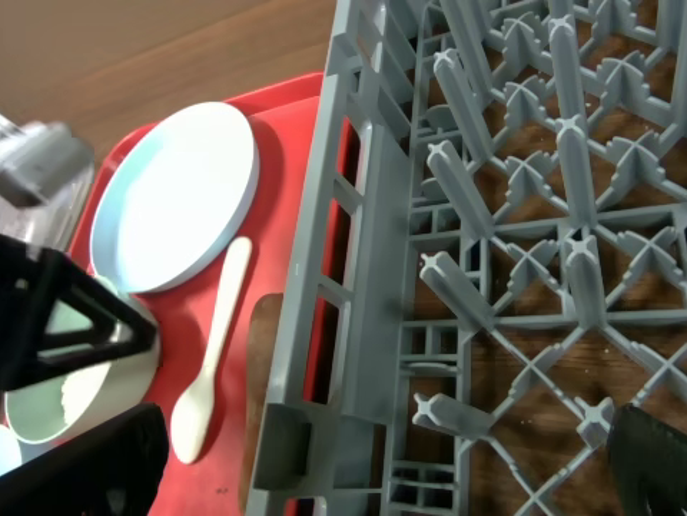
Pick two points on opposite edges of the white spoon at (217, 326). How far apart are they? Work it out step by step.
True size ≈ 15.6 cm
Edge pixels: (179, 458), (244, 237)
Apparent size = √((244 − 179)² + (458 − 237)²) = 230 px
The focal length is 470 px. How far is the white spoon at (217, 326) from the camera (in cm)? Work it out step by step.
Depth = focal length × true size ÷ apparent size = 470 × 15.6 ÷ 230 = 31.9 cm
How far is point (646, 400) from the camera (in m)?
0.209
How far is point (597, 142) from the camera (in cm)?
25.2
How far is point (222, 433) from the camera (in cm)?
29.7
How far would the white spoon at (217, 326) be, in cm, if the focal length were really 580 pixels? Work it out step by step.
Depth = focal length × true size ÷ apparent size = 580 × 15.6 ÷ 230 = 39.3 cm
